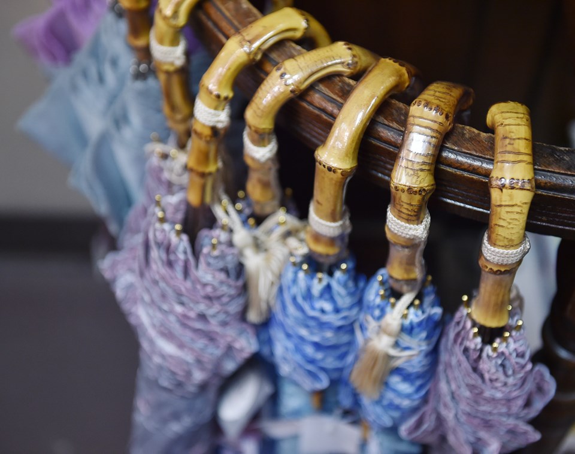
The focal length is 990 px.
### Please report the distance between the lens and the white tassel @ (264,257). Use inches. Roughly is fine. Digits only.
29

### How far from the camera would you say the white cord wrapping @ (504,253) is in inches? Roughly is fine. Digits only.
24

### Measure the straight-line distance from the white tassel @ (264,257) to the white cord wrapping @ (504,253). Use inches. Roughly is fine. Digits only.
8

